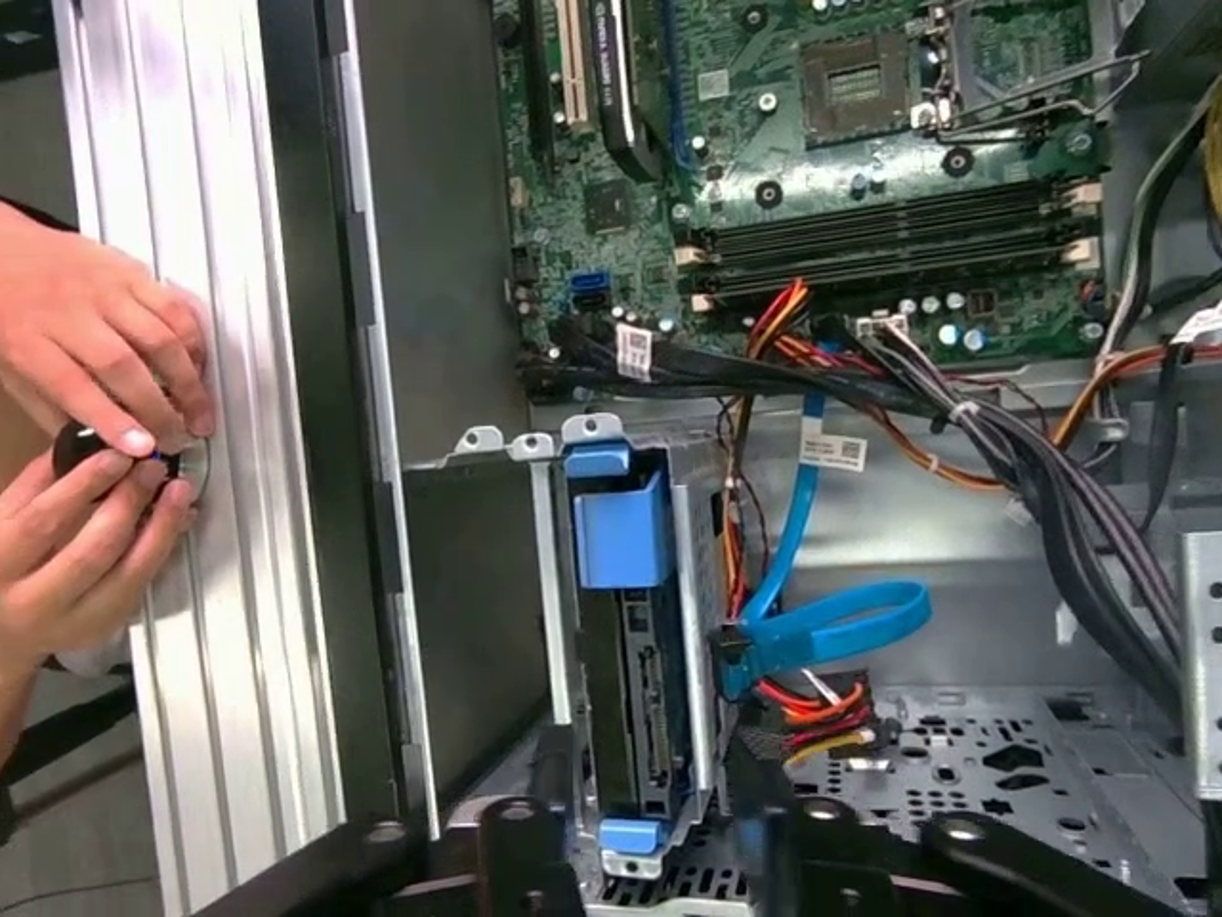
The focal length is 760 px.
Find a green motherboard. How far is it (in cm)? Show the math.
Position in the image: (892, 153)
Edges: (510, 182), (1096, 182)
Size in the image = 1096 − 510 = 586 px
Actual size ≈ 23.9 cm
Distance from the camera = focal length × actual size / size in the image = 760 × 23.9 / 586 = 31.0 cm
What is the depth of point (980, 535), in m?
0.324
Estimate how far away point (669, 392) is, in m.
0.279
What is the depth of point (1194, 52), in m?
0.252
